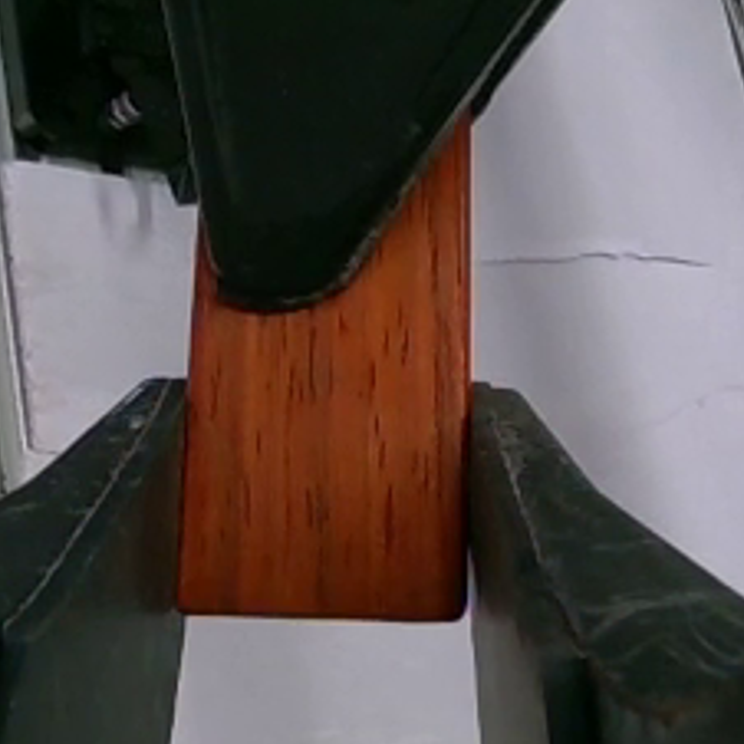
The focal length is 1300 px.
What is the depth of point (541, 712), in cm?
7.5
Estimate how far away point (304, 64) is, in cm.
12.7
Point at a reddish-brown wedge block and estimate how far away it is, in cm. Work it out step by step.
Position in the image: (324, 455)
Opposite edges: (191, 368), (468, 376)
Span in pixels = √((468 − 191)² + (376 − 368)²) = 277 px
Physical span ≈ 2.9 cm
Distance = focal length × physical span / span in pixels = 1300 × 2.9 / 277 = 13.6 cm
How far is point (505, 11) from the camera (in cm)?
12.1
